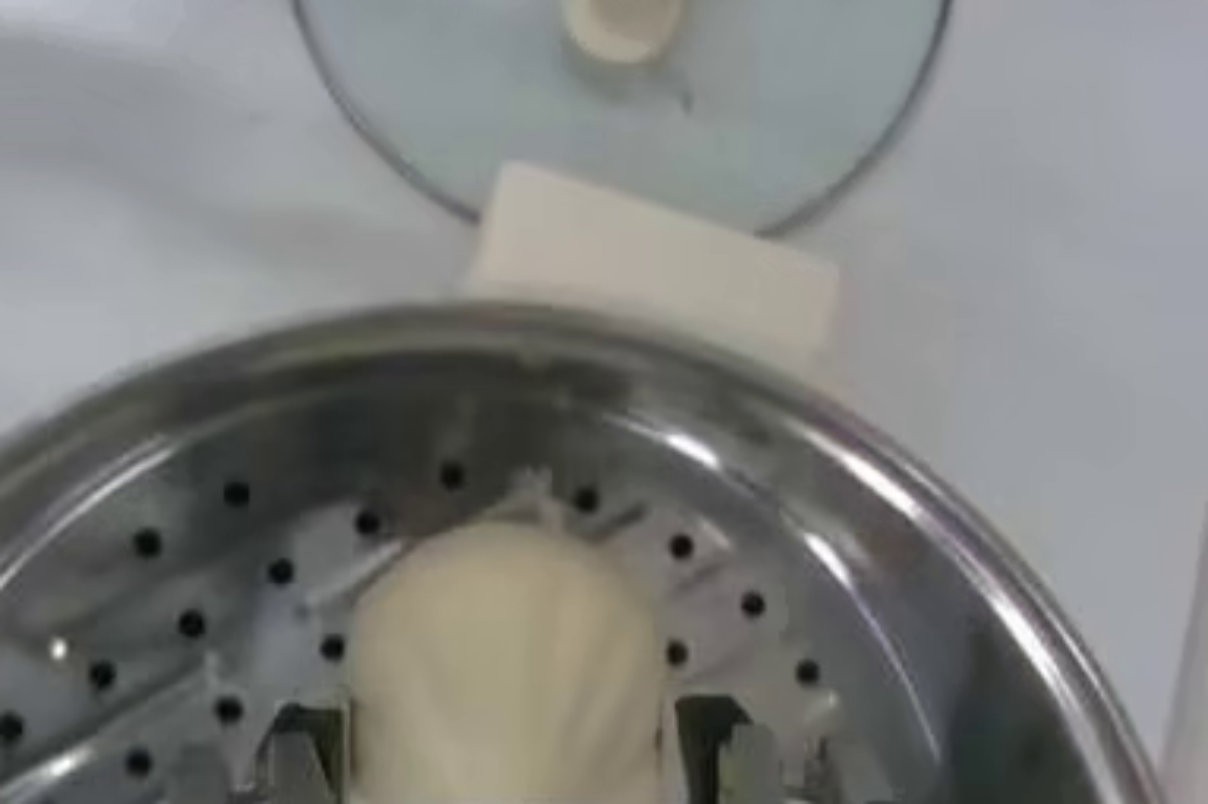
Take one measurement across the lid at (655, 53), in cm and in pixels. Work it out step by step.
Physical size ~ 25.5 cm
Edges: (313, 53), (928, 53)
Size in pixels = 928 - 313 = 615 px
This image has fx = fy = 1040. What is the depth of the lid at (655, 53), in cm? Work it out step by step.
Distance = focal length * physical size / size in pixels = 1040 * 25.5 / 615 = 43.1 cm
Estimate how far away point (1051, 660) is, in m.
0.211
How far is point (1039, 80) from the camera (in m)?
0.439
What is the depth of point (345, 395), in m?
0.238
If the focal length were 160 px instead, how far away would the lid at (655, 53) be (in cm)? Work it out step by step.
Distance = focal length * physical size / size in pixels = 160 * 25.5 / 615 = 6.6 cm
